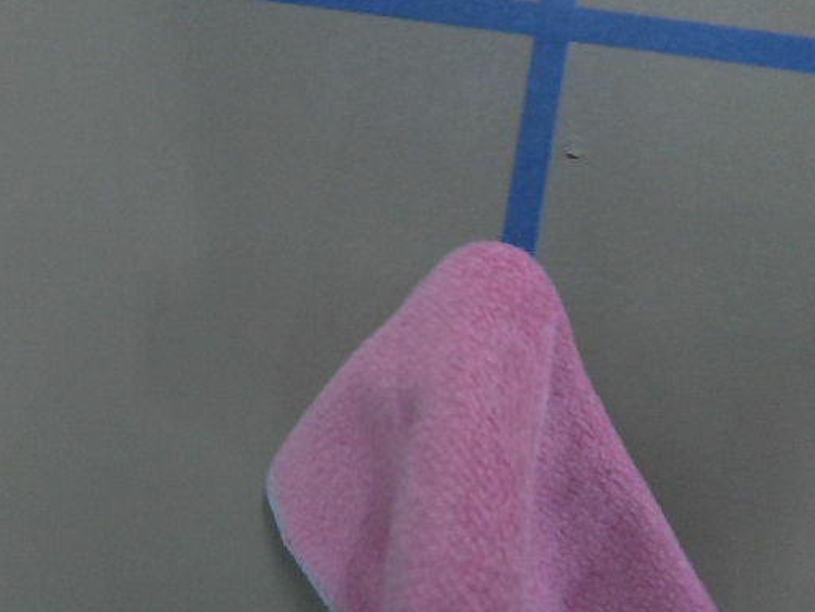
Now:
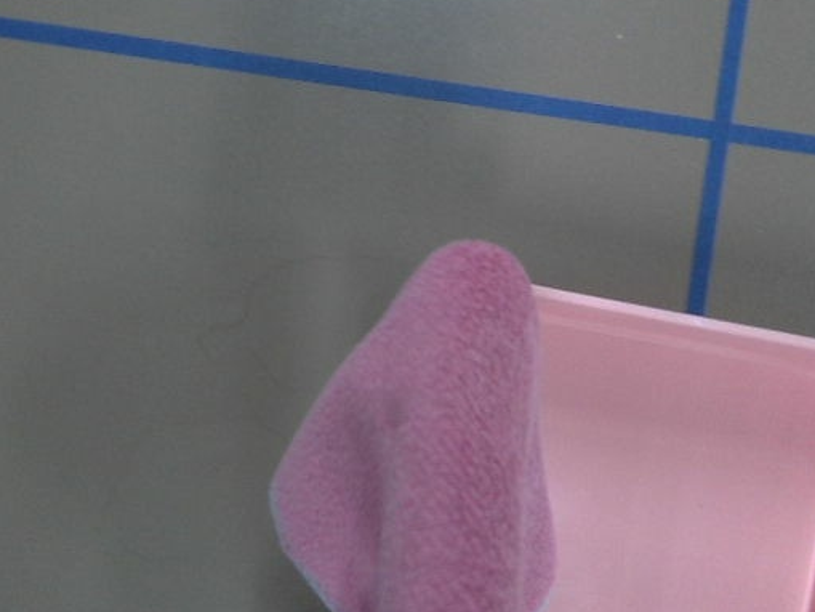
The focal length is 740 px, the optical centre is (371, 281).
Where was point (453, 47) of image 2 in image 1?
out of view
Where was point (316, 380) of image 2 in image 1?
out of view
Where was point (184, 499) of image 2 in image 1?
out of view
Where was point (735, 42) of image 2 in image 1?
out of view
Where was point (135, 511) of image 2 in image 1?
out of view
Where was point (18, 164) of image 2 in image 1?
[688, 278]
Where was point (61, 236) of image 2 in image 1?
[763, 406]
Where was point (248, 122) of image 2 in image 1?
out of view
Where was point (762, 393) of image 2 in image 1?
out of view
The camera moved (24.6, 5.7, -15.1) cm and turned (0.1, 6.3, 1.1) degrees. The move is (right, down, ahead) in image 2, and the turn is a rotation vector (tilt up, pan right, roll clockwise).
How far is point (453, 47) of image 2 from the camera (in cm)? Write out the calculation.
In image 1: out of view, so can't triangulate
Estimated depth ≈ 38.1 cm
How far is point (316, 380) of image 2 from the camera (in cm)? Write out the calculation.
In image 1: out of view, so can't triangulate
Estimated depth ≈ 37.9 cm
